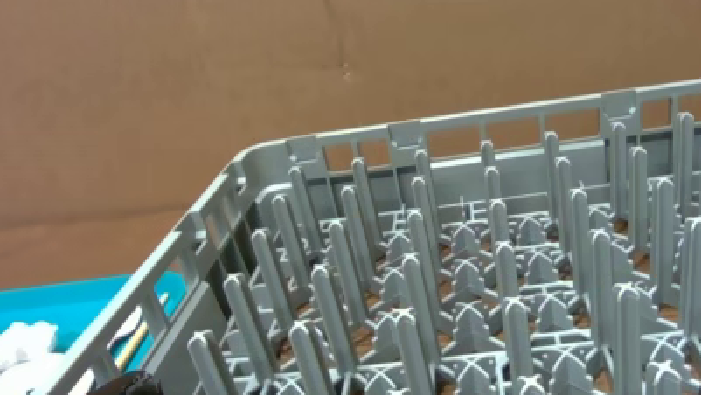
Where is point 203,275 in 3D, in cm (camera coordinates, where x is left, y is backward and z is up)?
(9.8, -40.4, -5.3)

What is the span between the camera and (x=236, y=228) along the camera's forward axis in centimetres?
46.1

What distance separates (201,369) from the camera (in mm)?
312

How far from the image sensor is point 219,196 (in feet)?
1.477

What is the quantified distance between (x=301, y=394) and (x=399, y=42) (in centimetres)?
36.4

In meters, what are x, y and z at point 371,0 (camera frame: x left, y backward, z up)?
(-0.022, -0.562, 0.194)

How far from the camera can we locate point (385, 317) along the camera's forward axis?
0.371m

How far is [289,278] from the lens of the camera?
1.586ft

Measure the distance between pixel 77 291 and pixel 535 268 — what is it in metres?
0.401

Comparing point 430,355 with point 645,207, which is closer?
point 430,355

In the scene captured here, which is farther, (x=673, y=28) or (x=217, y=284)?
(x=673, y=28)

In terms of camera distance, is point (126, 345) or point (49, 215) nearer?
point (126, 345)

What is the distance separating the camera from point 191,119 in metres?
0.659

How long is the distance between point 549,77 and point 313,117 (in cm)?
25.3

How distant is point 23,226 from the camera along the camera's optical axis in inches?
30.57

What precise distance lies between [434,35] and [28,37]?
437 millimetres

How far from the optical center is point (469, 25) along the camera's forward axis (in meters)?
0.551

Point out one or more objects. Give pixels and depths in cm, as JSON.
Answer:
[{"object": "table", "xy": [49, 245], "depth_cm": 70.7}]
